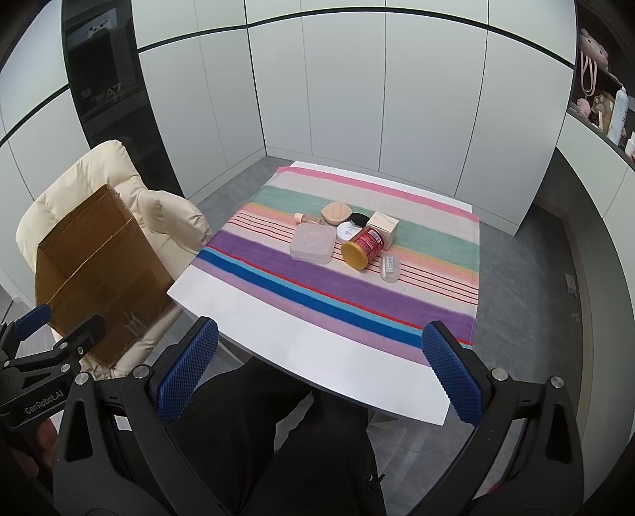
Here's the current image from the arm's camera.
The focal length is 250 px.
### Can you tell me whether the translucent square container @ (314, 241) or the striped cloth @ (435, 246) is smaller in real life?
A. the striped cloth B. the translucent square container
B

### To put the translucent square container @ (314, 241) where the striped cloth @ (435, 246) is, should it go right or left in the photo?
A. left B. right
B

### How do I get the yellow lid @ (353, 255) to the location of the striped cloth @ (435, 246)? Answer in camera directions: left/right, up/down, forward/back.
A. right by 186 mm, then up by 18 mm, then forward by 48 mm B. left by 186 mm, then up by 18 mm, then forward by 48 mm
A

